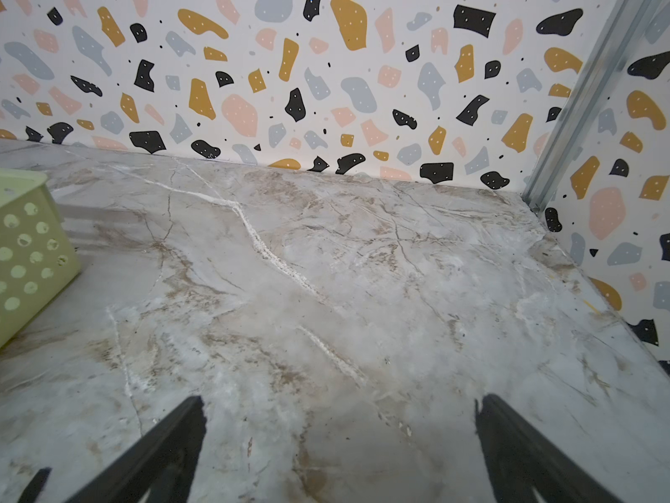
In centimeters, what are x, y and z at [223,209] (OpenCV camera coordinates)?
(-13.7, -4.9, 35.4)

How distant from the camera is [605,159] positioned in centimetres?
36.0

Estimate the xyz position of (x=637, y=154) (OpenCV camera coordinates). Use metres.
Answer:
(0.357, -0.107, 0.320)

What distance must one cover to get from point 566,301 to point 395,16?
0.374 meters

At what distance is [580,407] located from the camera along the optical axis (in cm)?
19.5

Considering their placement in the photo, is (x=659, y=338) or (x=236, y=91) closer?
(x=659, y=338)

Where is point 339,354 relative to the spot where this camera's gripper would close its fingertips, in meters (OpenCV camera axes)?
(0.002, 0.025, 0.122)

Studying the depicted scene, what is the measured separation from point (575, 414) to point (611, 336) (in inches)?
3.88

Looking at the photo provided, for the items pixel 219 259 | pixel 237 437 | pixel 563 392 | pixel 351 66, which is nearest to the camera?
pixel 237 437

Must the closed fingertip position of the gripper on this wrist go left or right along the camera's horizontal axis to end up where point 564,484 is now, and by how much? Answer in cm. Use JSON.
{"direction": "right", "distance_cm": 4.7}

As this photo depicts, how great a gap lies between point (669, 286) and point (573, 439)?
225 mm

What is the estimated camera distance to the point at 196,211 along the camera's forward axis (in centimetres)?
34.7

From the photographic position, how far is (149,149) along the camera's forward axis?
1.641ft

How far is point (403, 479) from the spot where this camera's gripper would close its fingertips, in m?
0.105

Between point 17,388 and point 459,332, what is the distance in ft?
1.032

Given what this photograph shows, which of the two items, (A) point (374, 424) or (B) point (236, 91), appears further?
(B) point (236, 91)

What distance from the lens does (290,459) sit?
0.166 metres

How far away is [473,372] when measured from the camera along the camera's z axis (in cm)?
21.1

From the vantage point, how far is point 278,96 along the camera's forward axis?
431 mm

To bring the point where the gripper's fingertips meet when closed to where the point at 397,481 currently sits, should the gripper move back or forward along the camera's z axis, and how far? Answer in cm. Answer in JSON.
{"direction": "forward", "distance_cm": 6.6}

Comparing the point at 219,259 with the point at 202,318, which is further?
the point at 219,259

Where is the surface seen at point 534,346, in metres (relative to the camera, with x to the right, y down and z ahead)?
(0.167, 0.074, 0.230)

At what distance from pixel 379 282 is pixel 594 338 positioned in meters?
0.191

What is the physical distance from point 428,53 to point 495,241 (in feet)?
0.838

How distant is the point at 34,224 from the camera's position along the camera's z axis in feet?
0.705

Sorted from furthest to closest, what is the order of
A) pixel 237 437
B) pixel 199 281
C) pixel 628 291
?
1. pixel 628 291
2. pixel 199 281
3. pixel 237 437
